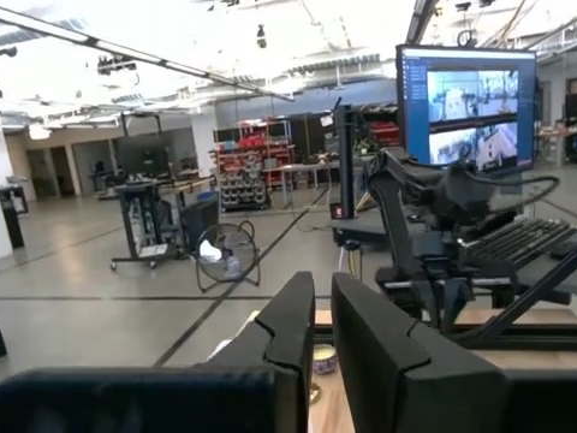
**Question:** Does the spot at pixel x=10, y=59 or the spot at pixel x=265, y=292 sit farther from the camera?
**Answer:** The more distant is the spot at pixel x=10, y=59.

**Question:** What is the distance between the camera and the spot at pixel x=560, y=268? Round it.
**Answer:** Roughly 2 feet.

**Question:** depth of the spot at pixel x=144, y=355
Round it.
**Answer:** Approximately 7 feet.

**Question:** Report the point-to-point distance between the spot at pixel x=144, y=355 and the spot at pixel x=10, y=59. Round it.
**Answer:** Best guess: 13 feet.

